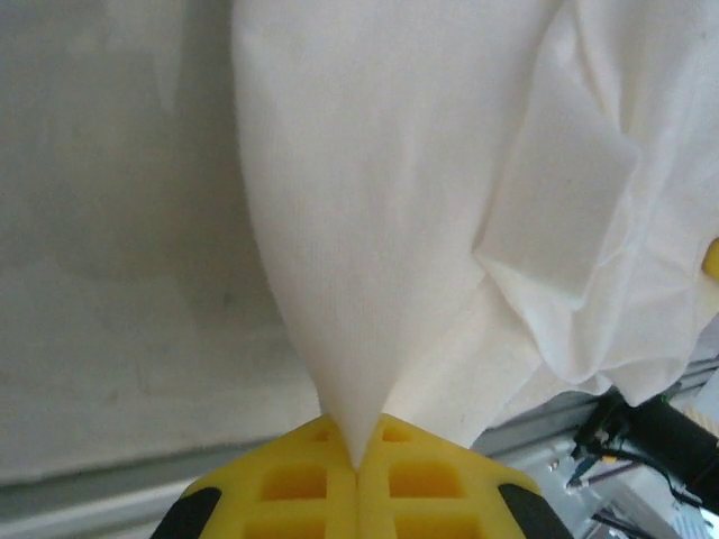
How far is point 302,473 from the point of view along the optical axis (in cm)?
7.2

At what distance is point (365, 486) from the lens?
0.063 metres

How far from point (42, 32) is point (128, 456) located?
0.100 m

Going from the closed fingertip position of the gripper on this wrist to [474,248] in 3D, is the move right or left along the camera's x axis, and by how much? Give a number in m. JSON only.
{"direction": "right", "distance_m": 0.036}

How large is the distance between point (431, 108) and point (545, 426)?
0.289 meters

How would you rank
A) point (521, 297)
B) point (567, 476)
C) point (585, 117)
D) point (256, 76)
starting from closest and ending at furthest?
point (256, 76), point (585, 117), point (521, 297), point (567, 476)

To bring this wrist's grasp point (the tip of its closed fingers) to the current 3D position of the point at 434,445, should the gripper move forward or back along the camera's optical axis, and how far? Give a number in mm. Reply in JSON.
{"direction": "back", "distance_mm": 18}

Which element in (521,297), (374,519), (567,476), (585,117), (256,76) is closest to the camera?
(374,519)

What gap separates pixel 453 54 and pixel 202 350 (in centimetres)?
9.4

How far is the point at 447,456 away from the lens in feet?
0.234

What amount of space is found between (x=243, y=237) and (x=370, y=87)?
0.142 feet

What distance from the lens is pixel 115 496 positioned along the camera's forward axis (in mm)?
120

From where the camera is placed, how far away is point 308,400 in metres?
0.146

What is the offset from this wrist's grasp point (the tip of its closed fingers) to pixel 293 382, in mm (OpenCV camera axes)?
(-19, -1, 44)

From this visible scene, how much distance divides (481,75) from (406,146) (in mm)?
27

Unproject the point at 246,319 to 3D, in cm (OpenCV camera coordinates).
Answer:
(-2.7, 1.2, 11.4)

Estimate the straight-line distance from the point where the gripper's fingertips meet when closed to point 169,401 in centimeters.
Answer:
5.3

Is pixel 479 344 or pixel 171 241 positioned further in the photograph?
pixel 479 344

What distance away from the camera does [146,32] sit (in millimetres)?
71

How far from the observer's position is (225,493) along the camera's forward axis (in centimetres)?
6.2

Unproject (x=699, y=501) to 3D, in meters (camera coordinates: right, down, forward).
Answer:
(0.282, 0.188, 0.356)

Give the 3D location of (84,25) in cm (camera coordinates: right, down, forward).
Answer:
(-4.1, -3.8, 6.7)

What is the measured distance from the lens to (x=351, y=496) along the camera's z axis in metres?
0.061

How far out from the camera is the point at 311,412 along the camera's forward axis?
0.494 ft

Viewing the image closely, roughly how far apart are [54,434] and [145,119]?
2.96 inches

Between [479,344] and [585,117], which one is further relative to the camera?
[479,344]

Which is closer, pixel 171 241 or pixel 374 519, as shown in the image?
pixel 374 519
